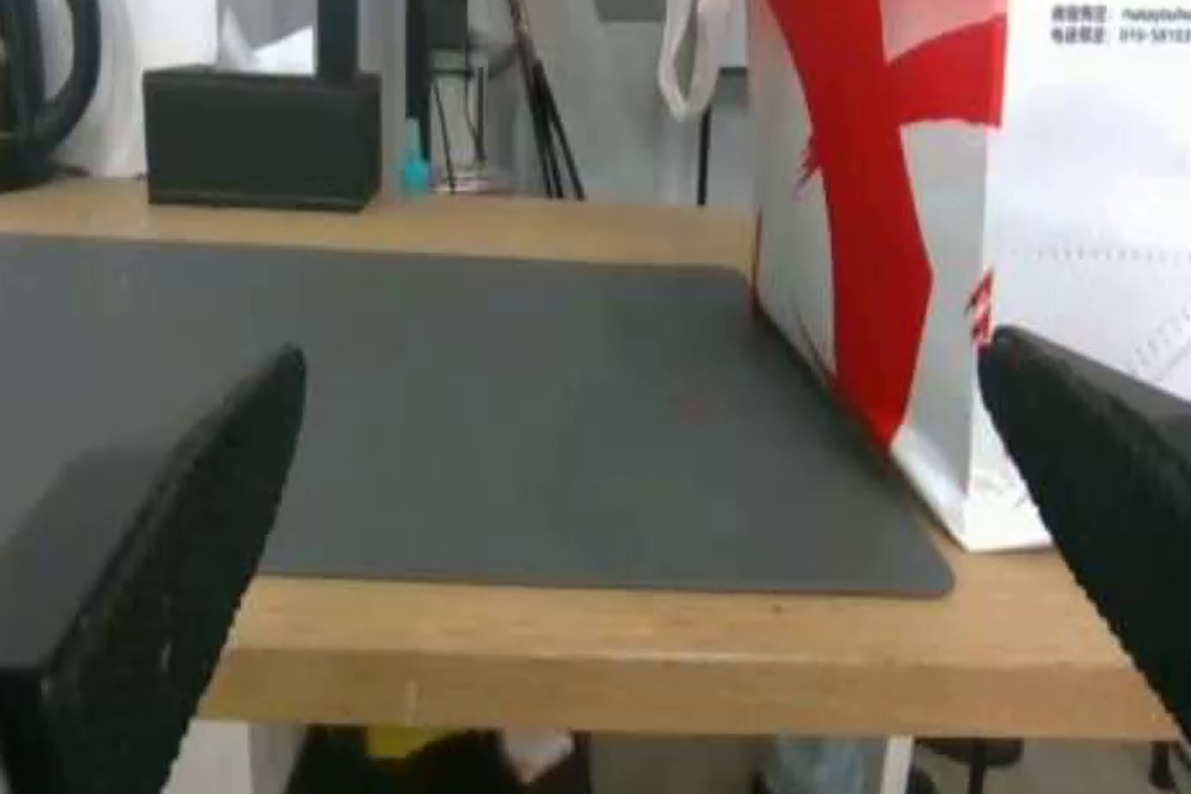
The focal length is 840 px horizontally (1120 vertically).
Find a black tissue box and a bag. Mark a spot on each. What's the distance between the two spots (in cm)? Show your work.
Black tissue box: at (236, 138), depth ≈ 79.2 cm
Bag: at (1049, 4), depth ≈ 29.8 cm
Difference in the image plane ≈ 49.0 cm
Depth difference = 79.2 − 29.8 = 49.4 cm
Distance = √(difference in the image plane² + depth difference²) = √(49.0² + 49.4²) = 69.6 cm
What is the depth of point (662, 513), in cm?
34.5
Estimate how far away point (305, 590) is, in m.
0.289
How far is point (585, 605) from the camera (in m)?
0.288
